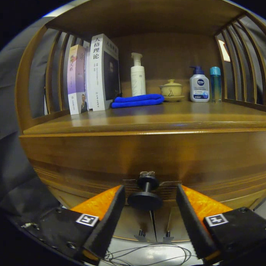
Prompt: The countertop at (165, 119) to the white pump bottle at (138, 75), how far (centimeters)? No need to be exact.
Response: 28

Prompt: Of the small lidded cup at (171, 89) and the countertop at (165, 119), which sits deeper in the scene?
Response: small lidded cup

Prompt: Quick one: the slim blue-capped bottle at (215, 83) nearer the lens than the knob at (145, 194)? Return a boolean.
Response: false

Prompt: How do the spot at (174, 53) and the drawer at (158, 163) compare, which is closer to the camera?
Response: drawer at (158, 163)

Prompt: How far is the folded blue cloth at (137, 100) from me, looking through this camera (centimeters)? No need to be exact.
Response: 32

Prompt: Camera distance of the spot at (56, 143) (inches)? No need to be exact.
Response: 6

